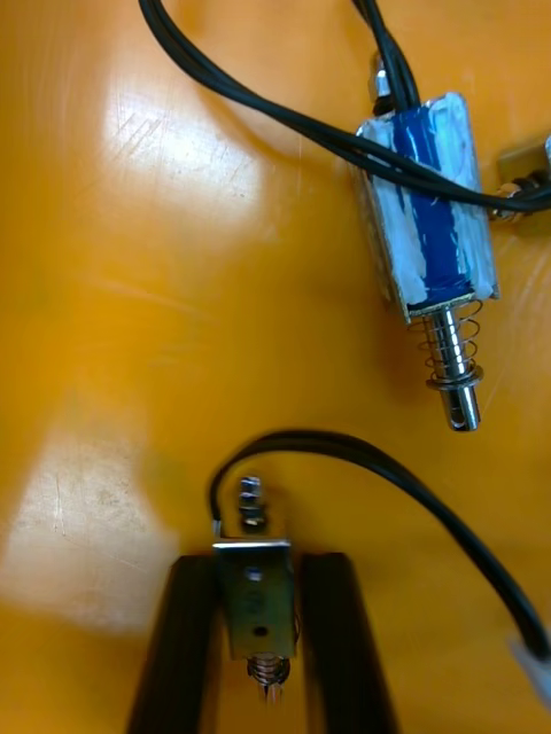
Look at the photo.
[INFO] the point at (23, 304) distance from lens: 8.6 cm
[INFO] the point at (23, 304) ↔ the point at (235, 51) distance: 5.9 cm
[INFO] camera depth of the point at (470, 422): 7.7 cm
